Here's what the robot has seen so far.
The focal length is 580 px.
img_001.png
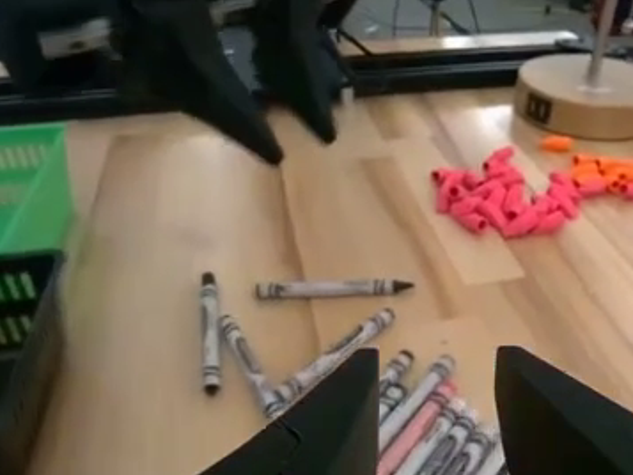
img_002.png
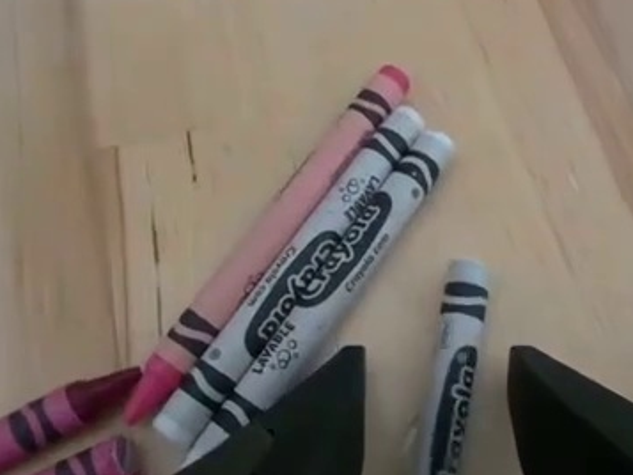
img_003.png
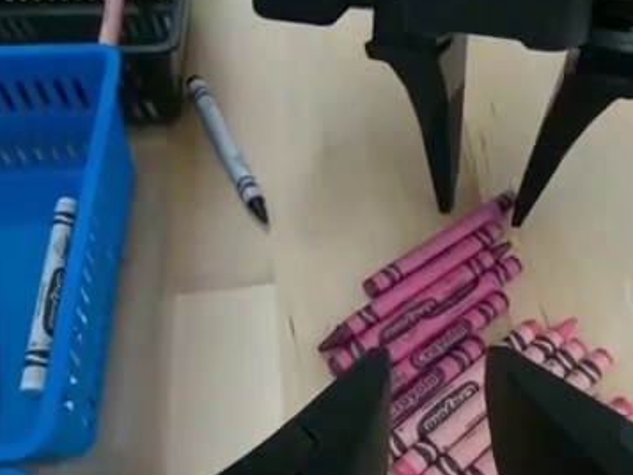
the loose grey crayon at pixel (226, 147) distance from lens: 26.8cm
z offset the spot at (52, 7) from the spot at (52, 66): 9.6cm
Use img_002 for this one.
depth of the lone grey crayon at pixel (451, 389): 10.1cm
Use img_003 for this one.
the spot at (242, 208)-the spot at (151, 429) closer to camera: the spot at (151, 429)
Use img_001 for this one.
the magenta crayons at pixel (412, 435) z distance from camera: 24.8cm
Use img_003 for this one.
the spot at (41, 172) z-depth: 26.9cm
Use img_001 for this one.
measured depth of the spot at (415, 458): 23.7cm
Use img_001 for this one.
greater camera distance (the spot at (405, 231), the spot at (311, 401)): the spot at (405, 231)
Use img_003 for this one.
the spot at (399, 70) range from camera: 21.2cm
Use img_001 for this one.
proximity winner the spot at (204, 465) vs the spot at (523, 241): the spot at (204, 465)
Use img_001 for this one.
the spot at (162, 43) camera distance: 25.8cm
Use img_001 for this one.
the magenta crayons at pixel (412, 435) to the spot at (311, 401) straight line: 18.5cm
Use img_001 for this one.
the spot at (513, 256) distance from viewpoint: 36.1cm
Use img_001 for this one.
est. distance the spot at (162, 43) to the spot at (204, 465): 18.1cm
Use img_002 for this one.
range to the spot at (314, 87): 13.5cm
